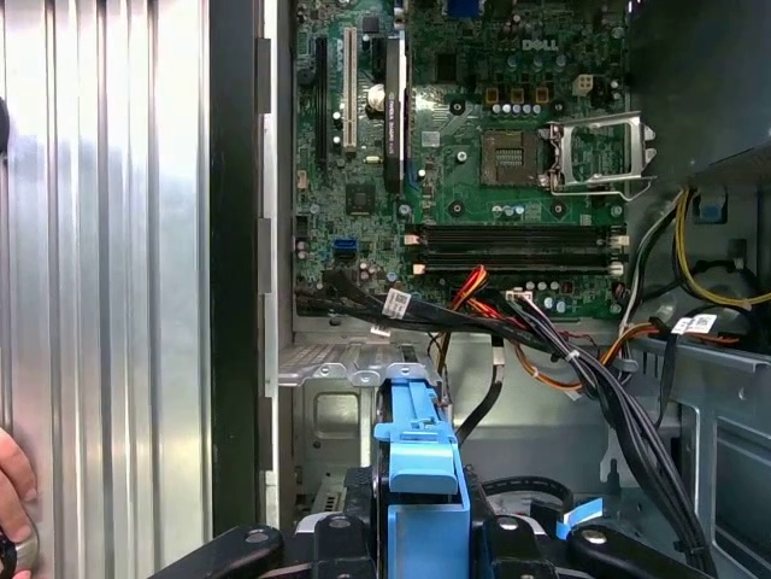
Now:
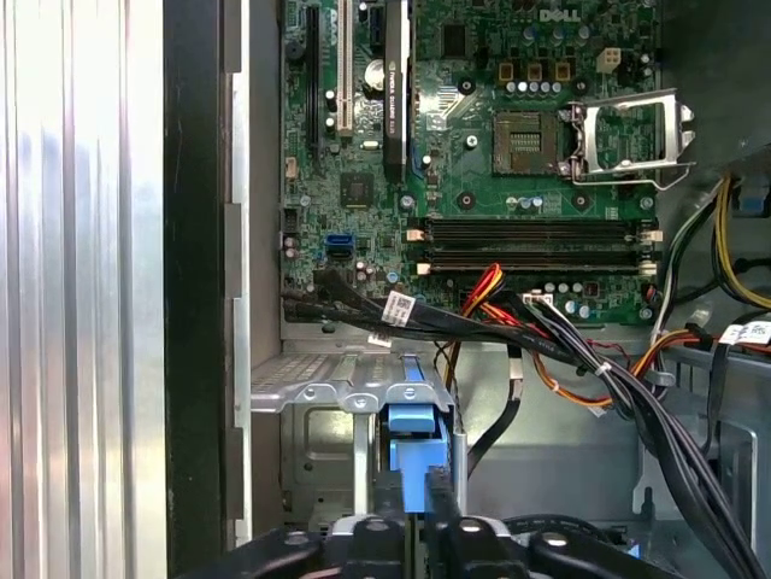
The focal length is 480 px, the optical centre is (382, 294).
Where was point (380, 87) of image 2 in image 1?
[380, 109]
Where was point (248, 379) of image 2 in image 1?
[276, 358]
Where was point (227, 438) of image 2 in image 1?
[259, 405]
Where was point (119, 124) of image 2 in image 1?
[148, 140]
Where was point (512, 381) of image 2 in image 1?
[495, 367]
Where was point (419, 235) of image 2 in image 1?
[415, 240]
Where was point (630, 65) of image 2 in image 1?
[601, 90]
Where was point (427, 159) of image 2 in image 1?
[422, 172]
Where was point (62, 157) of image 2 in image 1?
[97, 167]
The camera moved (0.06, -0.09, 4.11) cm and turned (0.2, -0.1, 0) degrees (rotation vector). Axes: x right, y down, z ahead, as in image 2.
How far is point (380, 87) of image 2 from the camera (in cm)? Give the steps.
In image 1: (380, 109)
Lens distortion: small
Corrected for the turn = (380, 109) rotated by (-0.2, 0.1, 0) degrees = (381, 111)
Parallax in y = 111 - 87 = 24 px
Pixels from centre = 111 - 294 = -183 px
Depth = (focal length × move down - pixels from centre × move ahead) / parallax = (480 × (-0.09) - (-183) × 4.11) / 24 = (-43.2 - (-752.13)) / 24 = 708.93 / 24 = 29.5 cm
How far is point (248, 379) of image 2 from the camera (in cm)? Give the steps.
In image 1: (276, 358)
Lens distortion: small
Corrected for the turn = (276, 358) rotated by (-0.2, 0.1, 0) degrees = (277, 360)
Parallax in x = 277 - 248 = 29 px
Pixels from centre = 277 - 382 = -105 px
Depth = (focal length × move right - pixels from centre × move ahead) / parallax = (480 × 0.06 - (-105) × 4.11) / 29 = (28.8 - (-431.55)) / 29 = 460.35 / 29 = 15.9 cm
